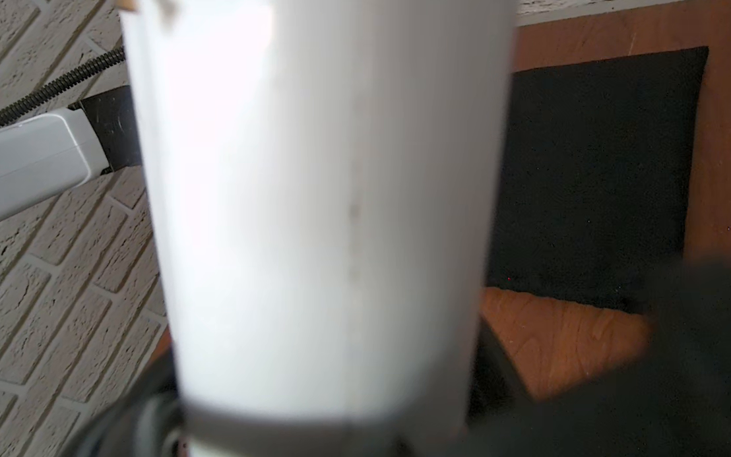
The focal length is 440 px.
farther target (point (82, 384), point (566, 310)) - point (82, 384)
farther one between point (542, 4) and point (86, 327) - point (86, 327)
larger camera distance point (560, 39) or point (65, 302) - point (65, 302)
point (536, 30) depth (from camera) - 21.3in
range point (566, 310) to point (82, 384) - 25.6in
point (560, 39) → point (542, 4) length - 2.2in
